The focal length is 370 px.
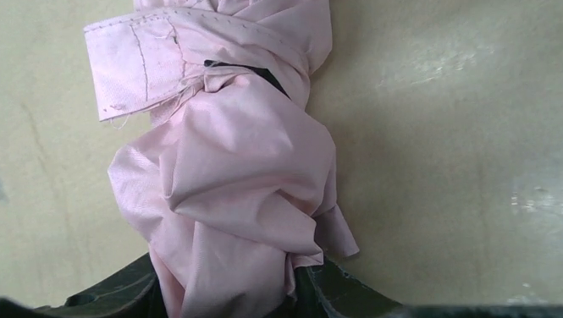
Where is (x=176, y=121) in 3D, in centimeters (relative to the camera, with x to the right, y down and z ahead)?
(-2.9, -1.1, 10.1)

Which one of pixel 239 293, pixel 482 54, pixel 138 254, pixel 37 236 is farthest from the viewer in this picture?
pixel 37 236

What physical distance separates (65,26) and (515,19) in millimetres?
201

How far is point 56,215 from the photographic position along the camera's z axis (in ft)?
0.673

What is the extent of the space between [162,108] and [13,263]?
7.65 inches

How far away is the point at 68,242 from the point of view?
0.672ft

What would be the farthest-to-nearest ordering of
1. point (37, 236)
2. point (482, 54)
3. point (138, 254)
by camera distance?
point (37, 236) > point (138, 254) > point (482, 54)

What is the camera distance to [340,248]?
5.71 inches

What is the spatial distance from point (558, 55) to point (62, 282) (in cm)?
26.2

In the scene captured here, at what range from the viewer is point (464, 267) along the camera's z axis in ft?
0.456

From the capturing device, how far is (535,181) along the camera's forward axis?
12.8 centimetres

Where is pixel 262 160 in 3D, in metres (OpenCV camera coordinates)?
(-0.005, 0.000, 0.089)

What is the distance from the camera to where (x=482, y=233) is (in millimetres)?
136

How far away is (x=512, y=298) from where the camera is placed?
135 millimetres

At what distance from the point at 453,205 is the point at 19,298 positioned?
10.28 inches

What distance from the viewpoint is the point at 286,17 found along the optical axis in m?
0.112

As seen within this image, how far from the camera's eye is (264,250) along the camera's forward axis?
9.2 cm

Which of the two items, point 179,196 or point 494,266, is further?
point 494,266

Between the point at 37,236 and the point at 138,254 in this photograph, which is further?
the point at 37,236

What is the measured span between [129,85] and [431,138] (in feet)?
0.348

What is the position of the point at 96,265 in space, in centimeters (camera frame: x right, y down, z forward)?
(-10.5, 6.0, 20.0)

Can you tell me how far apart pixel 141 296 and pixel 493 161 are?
0.122 metres

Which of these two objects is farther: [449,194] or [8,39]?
[8,39]
